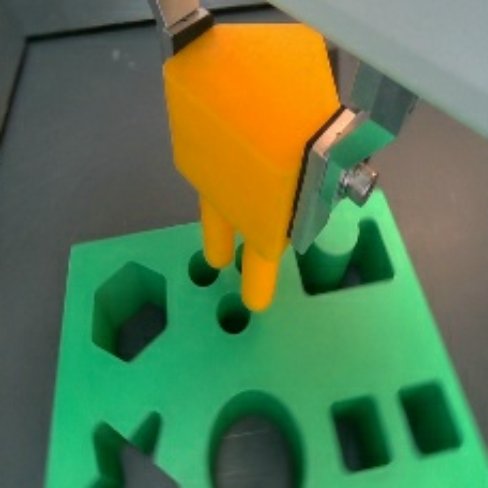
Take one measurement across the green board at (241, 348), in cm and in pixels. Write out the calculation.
Real size ~ 23.1 cm
Edge pixels: (61, 348), (444, 348)
Size in the image = 444 - 61 = 383 px
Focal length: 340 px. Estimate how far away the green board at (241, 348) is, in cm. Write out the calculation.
Distance = focal length * real size / size in the image = 340 * 23.1 / 383 = 20.5 cm
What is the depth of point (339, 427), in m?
0.223
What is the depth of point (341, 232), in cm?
23.4
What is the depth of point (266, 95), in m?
0.128
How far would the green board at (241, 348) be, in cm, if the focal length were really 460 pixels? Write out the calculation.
Distance = focal length * real size / size in the image = 460 * 23.1 / 383 = 27.7 cm
